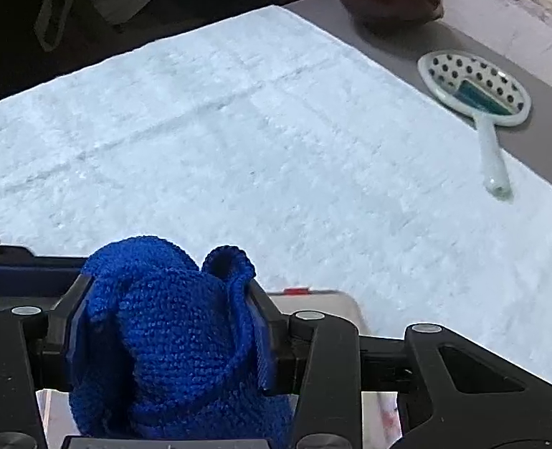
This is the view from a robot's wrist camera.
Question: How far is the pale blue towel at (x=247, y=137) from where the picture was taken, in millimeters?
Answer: 289 millimeters.

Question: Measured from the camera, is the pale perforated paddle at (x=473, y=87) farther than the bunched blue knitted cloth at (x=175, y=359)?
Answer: Yep.

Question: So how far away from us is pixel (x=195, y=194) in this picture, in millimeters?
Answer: 254 millimeters.

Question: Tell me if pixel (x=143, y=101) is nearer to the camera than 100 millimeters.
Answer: Nope.

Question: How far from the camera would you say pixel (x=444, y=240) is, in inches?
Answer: 10.3 inches.

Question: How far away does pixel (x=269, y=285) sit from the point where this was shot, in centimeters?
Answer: 22.6 centimeters.

